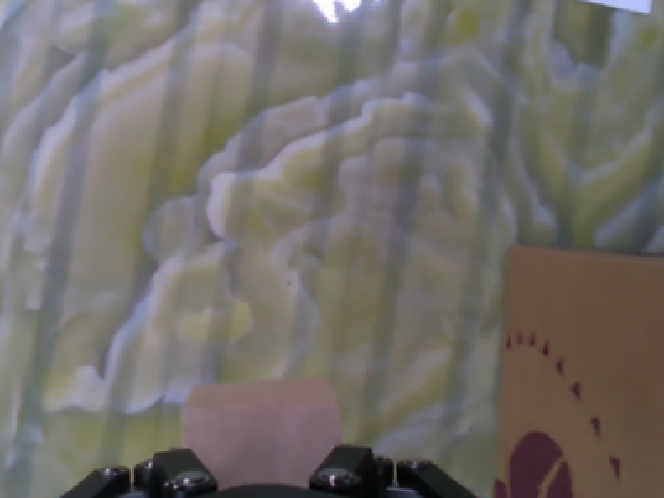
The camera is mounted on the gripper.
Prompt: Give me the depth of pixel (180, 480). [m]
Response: around 0.132 m

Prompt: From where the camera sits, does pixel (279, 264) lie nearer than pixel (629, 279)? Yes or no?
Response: no

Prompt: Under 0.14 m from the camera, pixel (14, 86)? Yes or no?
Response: no

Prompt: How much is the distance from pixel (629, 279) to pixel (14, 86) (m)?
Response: around 0.272 m

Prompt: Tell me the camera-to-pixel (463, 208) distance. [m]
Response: around 0.370 m

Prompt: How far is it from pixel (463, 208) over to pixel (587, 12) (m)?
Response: around 0.113 m

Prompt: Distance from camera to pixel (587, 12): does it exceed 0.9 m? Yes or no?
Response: no

